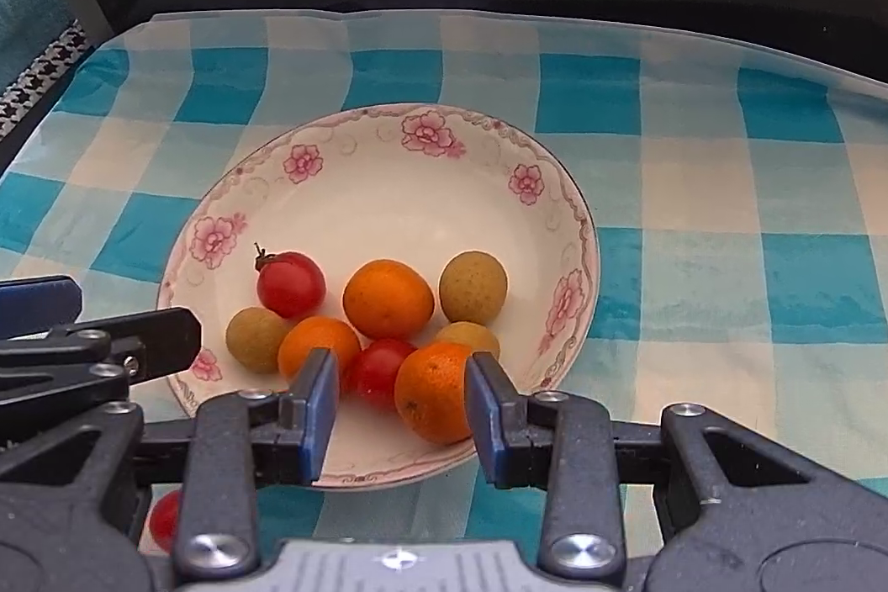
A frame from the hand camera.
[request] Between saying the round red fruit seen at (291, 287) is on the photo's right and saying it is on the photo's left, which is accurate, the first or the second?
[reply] the second
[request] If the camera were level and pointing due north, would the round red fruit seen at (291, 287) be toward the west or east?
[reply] west
